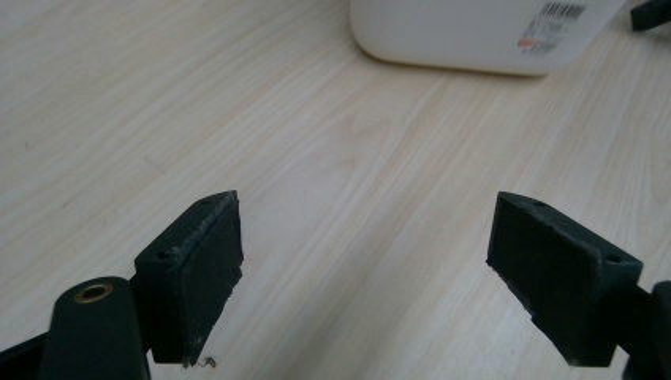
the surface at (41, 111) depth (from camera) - 8.7 inches
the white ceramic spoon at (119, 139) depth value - white ceramic spoon not visible
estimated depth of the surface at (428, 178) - 8.4 inches
